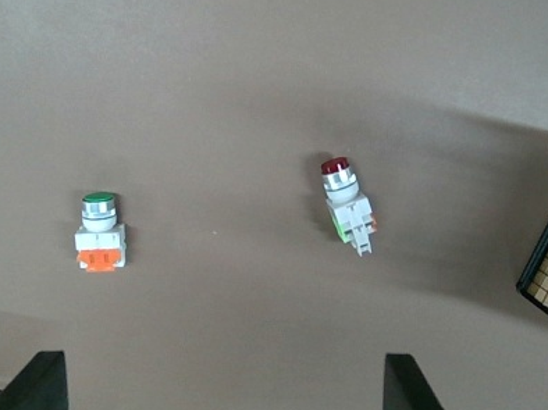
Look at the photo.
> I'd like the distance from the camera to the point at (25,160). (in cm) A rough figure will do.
45 centimeters
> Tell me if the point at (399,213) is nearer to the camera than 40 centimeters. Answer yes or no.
No
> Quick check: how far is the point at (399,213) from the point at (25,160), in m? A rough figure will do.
0.33 meters
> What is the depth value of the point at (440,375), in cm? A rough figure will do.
55 centimeters
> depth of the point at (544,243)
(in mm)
521 millimeters
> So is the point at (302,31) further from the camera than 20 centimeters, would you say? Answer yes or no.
Yes
